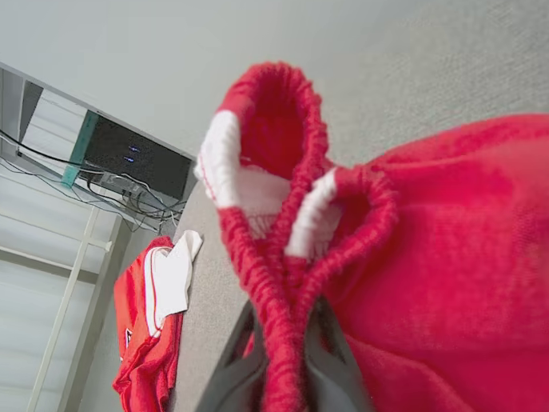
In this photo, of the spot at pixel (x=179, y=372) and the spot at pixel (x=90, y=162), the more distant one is the spot at pixel (x=90, y=162).
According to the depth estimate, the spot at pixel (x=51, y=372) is 2.30 m from the camera.
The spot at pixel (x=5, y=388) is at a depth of 2.20 m.
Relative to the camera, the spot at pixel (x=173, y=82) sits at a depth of 0.83 m.
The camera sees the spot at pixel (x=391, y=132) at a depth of 0.27 m.
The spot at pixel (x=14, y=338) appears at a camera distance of 2.25 m.
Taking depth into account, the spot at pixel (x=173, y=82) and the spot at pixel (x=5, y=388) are 2.33 m apart.
